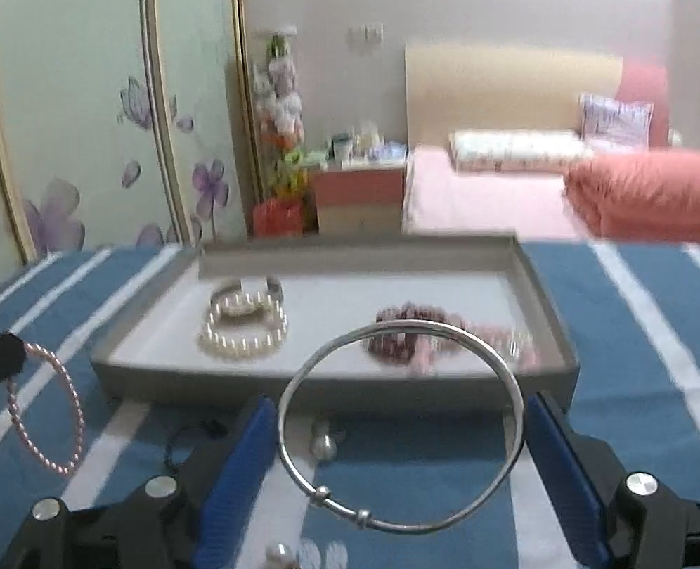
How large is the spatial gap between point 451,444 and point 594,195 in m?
1.268

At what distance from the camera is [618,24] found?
1.684 meters

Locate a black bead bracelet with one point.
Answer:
(192,432)

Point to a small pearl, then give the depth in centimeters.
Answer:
(278, 558), 16.4 centimeters

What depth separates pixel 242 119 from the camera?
2.192 meters

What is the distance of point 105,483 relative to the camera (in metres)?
0.212

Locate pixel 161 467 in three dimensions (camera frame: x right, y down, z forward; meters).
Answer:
(-0.115, 0.107, 0.225)

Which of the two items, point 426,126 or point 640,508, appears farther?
point 426,126

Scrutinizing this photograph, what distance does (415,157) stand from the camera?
2040mm

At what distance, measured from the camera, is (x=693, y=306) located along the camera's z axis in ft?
0.984

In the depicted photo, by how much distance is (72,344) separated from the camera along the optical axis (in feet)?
1.154

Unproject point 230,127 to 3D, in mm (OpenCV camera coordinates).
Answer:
(-626, -797, 2062)

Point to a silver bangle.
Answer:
[404, 329]

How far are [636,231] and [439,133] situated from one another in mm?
1287

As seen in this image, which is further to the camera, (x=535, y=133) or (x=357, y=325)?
(x=535, y=133)

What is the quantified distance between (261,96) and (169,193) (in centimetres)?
76.1

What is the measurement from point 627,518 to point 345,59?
2347mm

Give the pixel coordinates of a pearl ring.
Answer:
(326, 444)

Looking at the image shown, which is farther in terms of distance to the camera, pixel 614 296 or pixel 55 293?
pixel 55 293

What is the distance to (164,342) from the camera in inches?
13.42

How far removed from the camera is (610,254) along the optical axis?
1.312 feet
